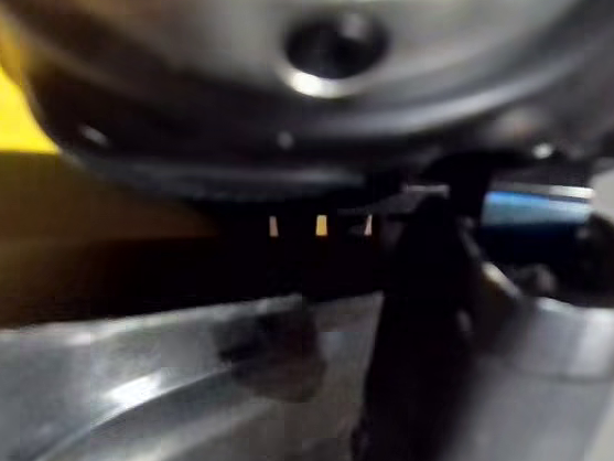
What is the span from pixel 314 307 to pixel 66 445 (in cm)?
7.6

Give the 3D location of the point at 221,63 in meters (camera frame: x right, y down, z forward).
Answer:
(-0.011, -0.022, 0.047)

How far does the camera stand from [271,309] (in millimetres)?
90

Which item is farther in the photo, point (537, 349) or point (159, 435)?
point (159, 435)

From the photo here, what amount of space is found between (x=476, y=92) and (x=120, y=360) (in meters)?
0.10

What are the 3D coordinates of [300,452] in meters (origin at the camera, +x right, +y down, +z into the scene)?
(-0.002, 0.073, 0.102)

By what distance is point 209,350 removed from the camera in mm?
93

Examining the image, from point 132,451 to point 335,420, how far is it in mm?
62

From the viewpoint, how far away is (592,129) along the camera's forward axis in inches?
1.96

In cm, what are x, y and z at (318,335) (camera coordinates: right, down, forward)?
(0.3, 3.1, 9.5)

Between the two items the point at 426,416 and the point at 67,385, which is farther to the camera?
the point at 67,385

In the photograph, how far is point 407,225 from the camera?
6.1 centimetres

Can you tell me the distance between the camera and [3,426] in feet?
0.25

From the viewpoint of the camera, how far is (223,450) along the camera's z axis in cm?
9.9

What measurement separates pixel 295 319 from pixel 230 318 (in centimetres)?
1.8

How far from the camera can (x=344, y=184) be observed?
63 millimetres

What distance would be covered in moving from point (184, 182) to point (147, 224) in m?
0.04

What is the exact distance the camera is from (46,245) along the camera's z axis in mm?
94

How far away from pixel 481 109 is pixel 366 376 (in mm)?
60

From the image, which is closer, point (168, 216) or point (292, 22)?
point (292, 22)

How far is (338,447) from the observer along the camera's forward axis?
0.337ft
